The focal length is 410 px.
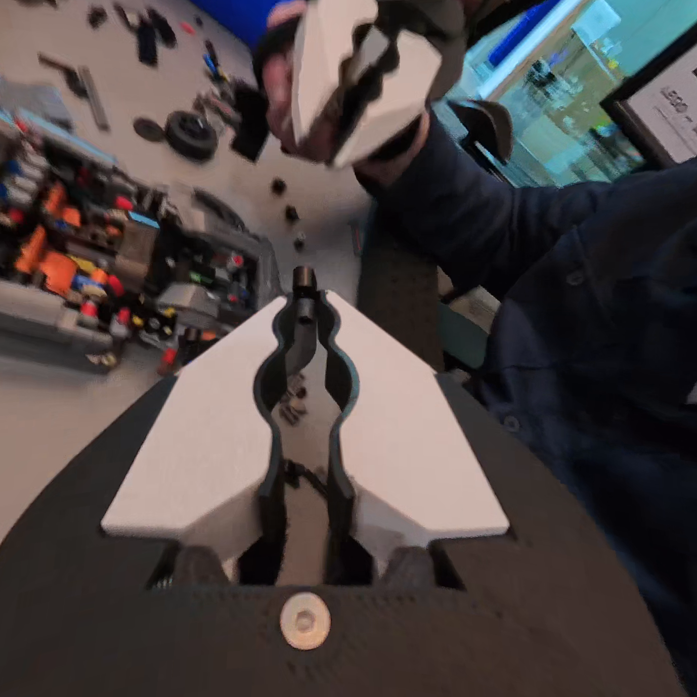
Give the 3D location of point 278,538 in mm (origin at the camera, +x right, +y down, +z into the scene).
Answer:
(-42, 109, 235)

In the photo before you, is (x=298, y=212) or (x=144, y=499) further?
(x=298, y=212)

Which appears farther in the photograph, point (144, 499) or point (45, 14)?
point (45, 14)

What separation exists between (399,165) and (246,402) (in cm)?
34.1

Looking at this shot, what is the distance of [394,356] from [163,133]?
1.050 feet

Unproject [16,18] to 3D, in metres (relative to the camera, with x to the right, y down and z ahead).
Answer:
(-0.250, -0.248, 0.274)

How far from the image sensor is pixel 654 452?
31.6cm

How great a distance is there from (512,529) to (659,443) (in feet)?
1.058

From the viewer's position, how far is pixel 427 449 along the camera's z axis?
7.9cm

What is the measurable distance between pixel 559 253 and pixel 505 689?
1.426ft

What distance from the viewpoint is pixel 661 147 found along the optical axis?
2.088ft

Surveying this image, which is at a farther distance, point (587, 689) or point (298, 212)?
point (298, 212)

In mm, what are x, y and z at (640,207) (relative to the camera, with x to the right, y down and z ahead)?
(252, -125, 384)

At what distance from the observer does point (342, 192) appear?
0.446m

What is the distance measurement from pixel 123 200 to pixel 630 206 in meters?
0.418

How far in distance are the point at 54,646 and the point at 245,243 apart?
0.757 feet

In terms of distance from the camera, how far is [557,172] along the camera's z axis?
4.365m

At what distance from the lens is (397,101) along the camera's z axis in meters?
0.177

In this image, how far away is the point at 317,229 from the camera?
389 millimetres

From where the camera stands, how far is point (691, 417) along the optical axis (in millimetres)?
300

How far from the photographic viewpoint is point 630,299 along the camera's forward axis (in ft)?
1.167
